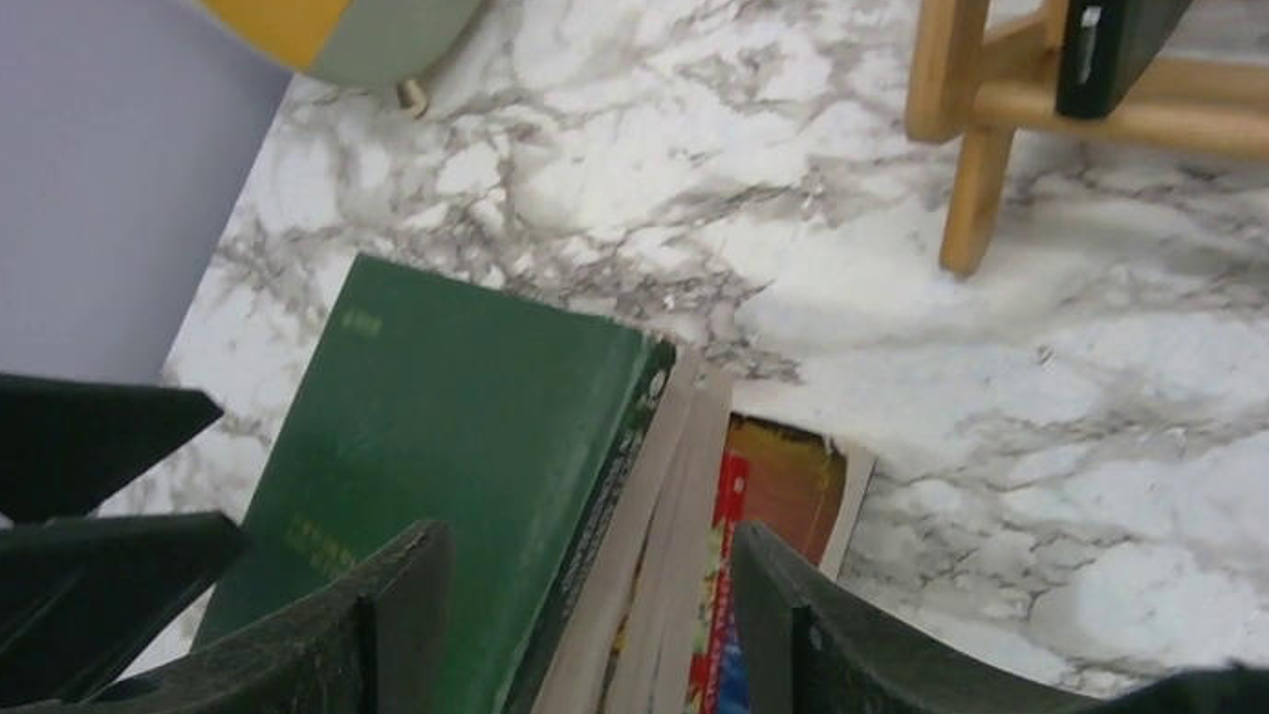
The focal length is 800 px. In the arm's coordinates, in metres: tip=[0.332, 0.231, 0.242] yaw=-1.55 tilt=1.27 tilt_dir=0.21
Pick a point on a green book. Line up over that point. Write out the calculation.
Green book: at (478, 394)
Where the gripper would land: (875, 633)
Offset right in the image ≈ -0.064 m
Offset up in the image ≈ 0.057 m
Image right, in the arm's axes = (cos(yaw), sin(yaw)) = (cos(-1.55), sin(-1.55)) = (0.021, -1.000)
Image up, in the arm's axes = (-sin(yaw), cos(yaw)) = (1.000, 0.021)
Move = offset right * image right + offset up * image up = -0.064 * (0.021, -1.000) + 0.057 * (1.000, 0.021) = (0.056, 0.065) m
Target = tip + move = (0.332, 0.231) + (0.056, 0.065) = (0.388, 0.296) m
Distance to move = sqrt(0.056^2 + 0.065^2) = 0.086 m
Lined up already (within 0.02 m)? 0.086 >= 0.02, so no
